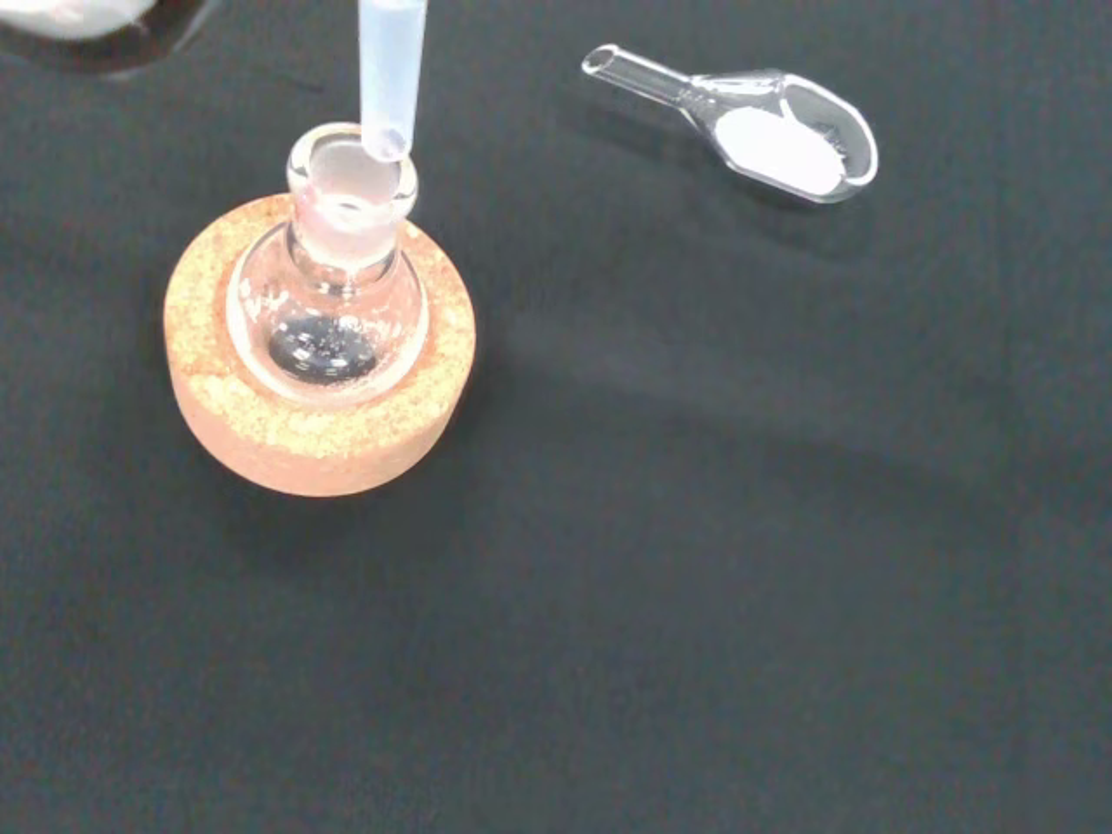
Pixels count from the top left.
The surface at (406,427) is 0.029 meters above the table.
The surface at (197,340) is 0.031 meters above the table.
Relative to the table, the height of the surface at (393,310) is 0.046 meters.
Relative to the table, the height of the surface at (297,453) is 0.028 meters.
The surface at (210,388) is 0.030 meters above the table.
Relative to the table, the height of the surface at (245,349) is 0.034 meters.
